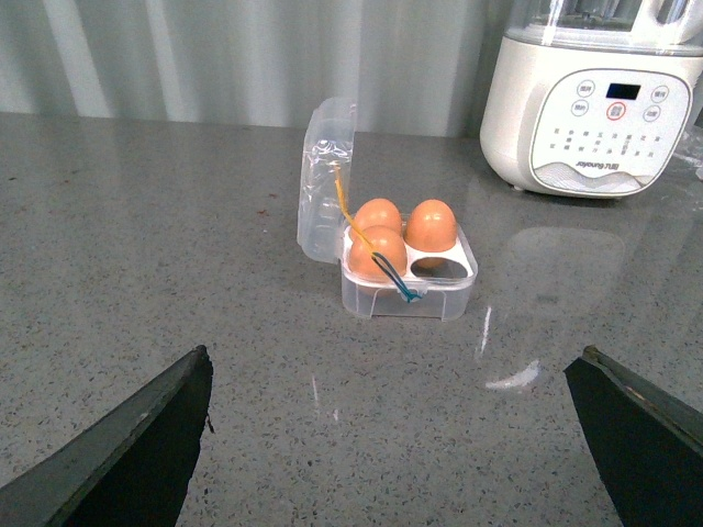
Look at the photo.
pixel <669, 223> z distance from camera (millimeters): 500
how much farther pixel <301, 46> is than pixel <112, 441> (millimeters): 624
sensor-to-pixel <290, 294> distance (millimeters): 348
pixel <263, 344> vs pixel <200, 474> farther: pixel <263, 344>
point-to-point distance pixel <200, 474>–pixel <504, 310> (millimeters): 246
pixel <504, 310> depth estimate (millimeters): 346
